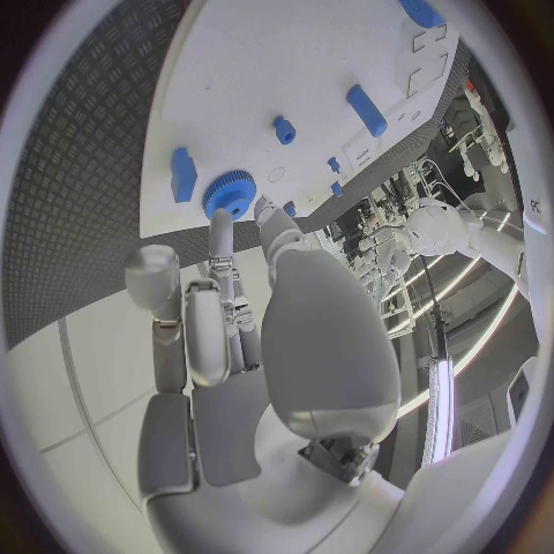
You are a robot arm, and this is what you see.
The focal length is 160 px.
how much farther the spot at pixel column 405, row 185 is than the spot at pixel column 159, row 150: 50 cm
viewer distance to the spot at pixel column 140, row 179: 9 cm
the spot at pixel column 282, row 129 depth from viewpoint: 9 cm
the spot at pixel column 336, row 140 vs the spot at pixel column 344, row 201 farther: The spot at pixel column 344, row 201
Euclidean the spot at pixel column 159, row 150–the spot at pixel column 405, row 185: 96 cm
the spot at pixel column 196, row 149 depth (from camera): 9 cm
